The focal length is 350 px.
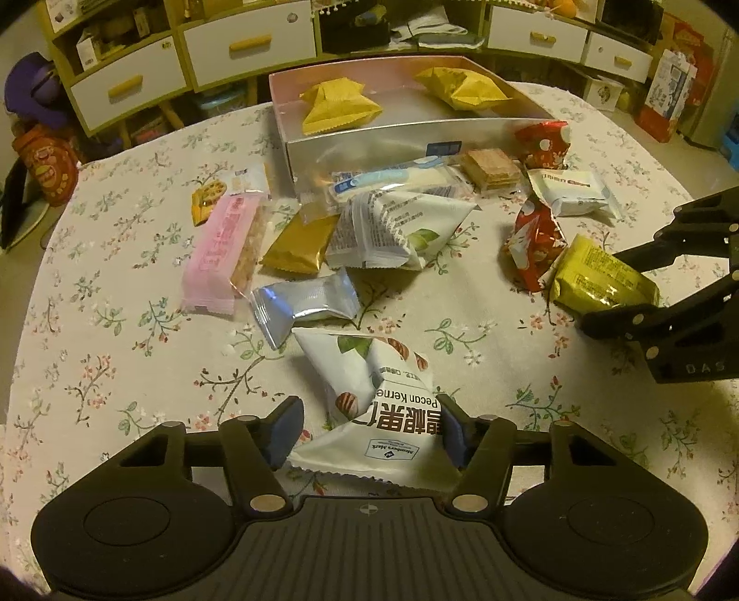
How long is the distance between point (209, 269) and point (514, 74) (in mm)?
1172

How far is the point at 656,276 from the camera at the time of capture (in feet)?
0.693

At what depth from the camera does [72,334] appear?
0.656 ft

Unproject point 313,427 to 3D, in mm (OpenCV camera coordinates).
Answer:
(-28, 64, 165)

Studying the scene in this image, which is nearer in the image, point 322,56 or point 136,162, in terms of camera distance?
point 136,162

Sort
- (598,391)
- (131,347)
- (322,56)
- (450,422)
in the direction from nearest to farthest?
(450,422)
(598,391)
(131,347)
(322,56)

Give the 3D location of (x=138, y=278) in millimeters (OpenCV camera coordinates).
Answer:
(-182, -20, 227)

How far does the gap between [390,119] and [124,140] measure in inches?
40.14

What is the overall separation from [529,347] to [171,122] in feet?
3.841

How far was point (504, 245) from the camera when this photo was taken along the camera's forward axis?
8.66 inches

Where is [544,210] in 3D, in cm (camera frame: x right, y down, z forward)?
(11.2, -5.9, 19.6)

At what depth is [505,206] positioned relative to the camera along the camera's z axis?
25.0 centimetres

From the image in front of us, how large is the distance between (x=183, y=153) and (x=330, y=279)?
271 mm

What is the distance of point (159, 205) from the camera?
0.903 feet

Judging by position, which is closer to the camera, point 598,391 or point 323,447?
point 323,447

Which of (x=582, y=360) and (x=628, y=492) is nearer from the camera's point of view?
(x=628, y=492)

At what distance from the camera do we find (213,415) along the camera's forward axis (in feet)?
0.553

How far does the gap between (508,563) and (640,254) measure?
21.9 centimetres

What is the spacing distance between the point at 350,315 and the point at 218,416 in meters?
0.093

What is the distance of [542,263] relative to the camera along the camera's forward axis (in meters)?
0.195

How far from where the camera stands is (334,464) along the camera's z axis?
118mm

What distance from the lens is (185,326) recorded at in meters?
0.202

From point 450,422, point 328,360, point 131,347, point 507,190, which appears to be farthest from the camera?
point 507,190
